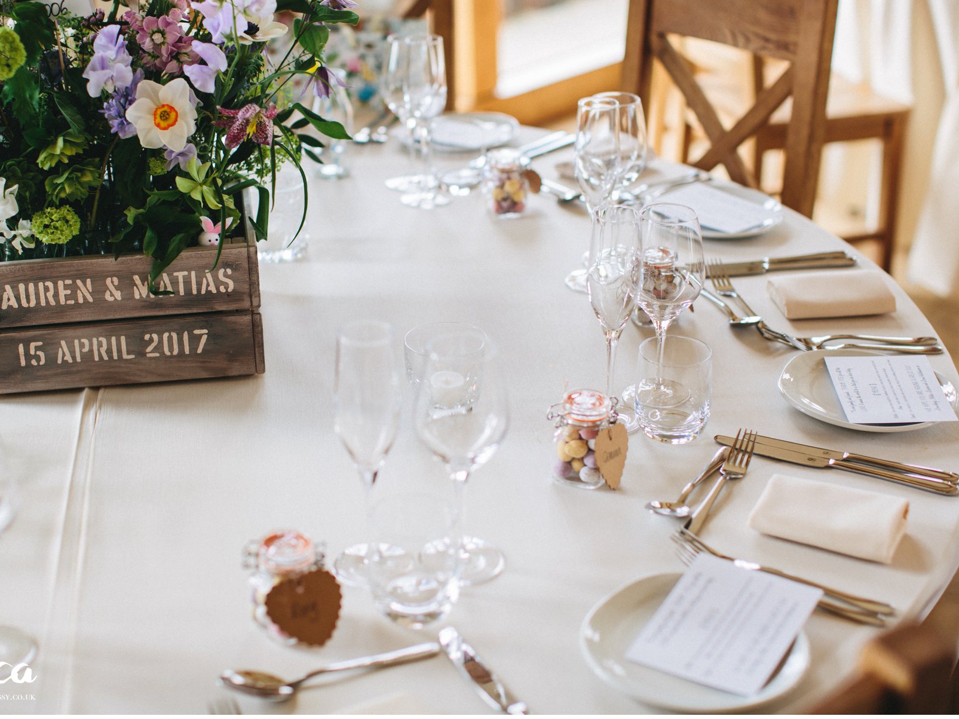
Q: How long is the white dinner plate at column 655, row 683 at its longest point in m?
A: 0.16 m
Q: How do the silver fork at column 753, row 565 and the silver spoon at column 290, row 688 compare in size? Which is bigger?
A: The silver fork
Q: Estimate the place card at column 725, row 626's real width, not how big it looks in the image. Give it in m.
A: 0.12 m
